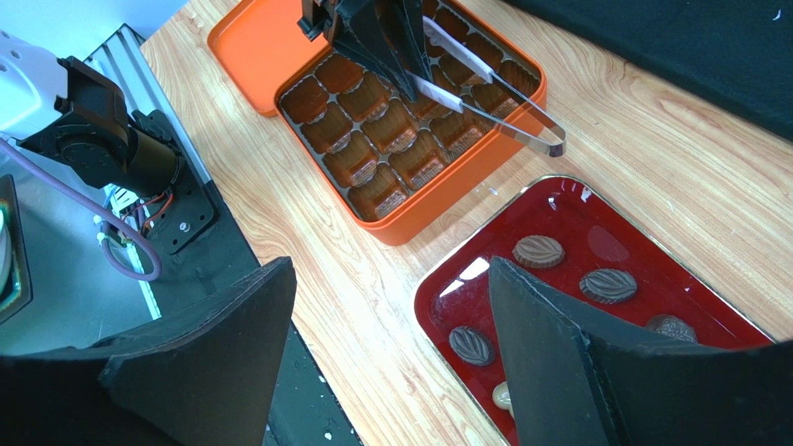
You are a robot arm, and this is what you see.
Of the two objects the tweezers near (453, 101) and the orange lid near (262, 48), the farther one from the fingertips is the orange lid.
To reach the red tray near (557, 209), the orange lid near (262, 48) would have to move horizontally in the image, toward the right.
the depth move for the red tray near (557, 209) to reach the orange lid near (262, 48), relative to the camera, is farther
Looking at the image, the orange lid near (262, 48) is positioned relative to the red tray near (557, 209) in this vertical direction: up.
